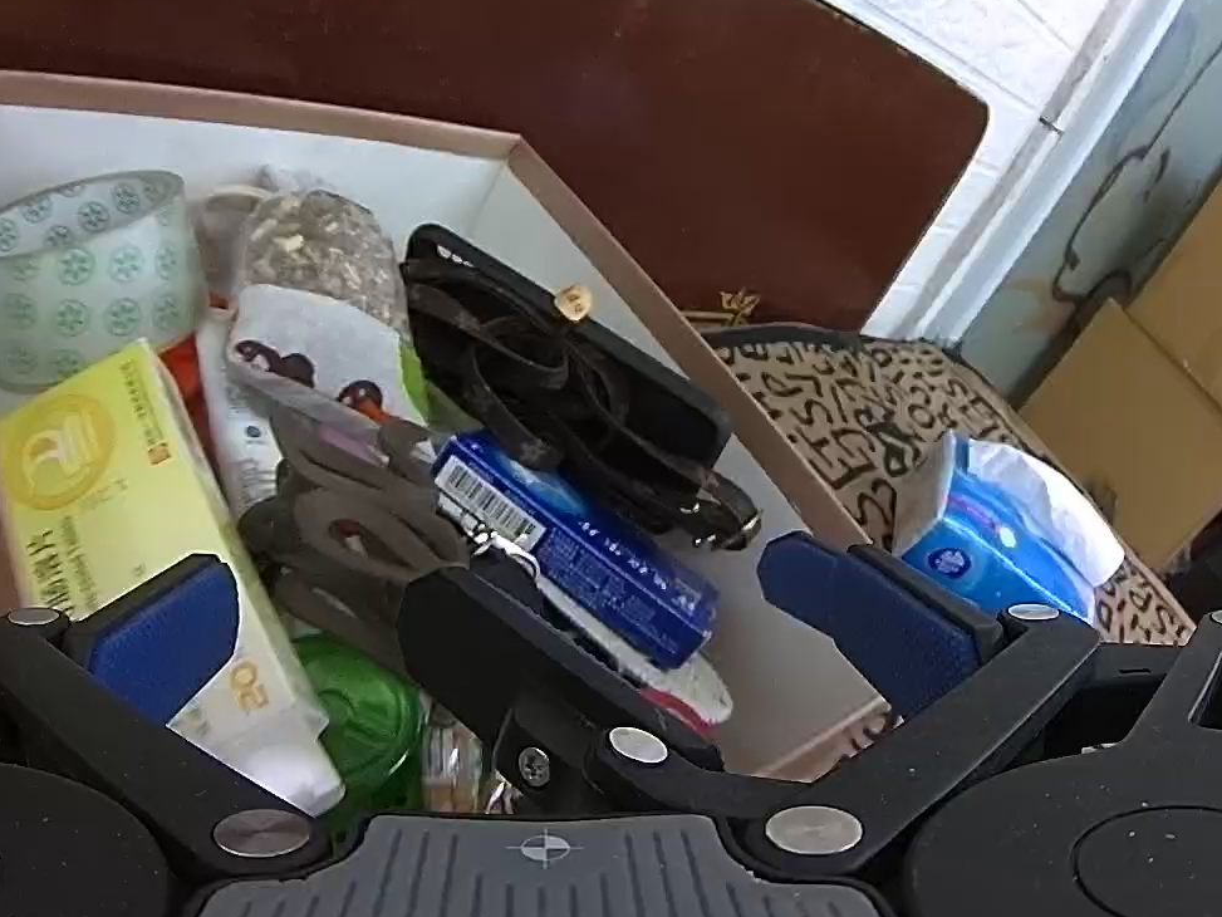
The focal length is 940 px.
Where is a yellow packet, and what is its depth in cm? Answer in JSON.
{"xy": [124, 489], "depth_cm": 21.9}
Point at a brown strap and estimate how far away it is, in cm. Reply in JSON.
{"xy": [564, 363], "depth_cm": 33.2}
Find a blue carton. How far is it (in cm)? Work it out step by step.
Position in the image: (577, 552)
Opposite edges: (444, 448), (705, 640)
Size in the image = sqrt((705 - 444)**2 + (640 - 448)**2) = 324 px
Physical size ~ 10.9 cm
Distance from the camera = focal length * physical size / size in the image = 940 * 10.9 / 324 = 31.6 cm
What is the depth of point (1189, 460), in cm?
115.4
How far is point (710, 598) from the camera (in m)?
0.32
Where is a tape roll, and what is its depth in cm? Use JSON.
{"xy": [87, 275], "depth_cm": 27.0}
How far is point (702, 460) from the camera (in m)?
0.33
